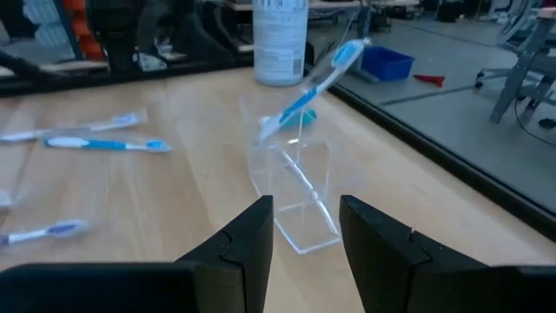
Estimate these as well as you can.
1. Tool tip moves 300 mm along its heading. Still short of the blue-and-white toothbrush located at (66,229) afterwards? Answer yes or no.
No
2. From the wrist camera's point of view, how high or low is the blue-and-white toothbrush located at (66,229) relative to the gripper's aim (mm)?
97 mm down
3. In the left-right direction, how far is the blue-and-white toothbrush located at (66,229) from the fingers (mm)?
210 mm to the left
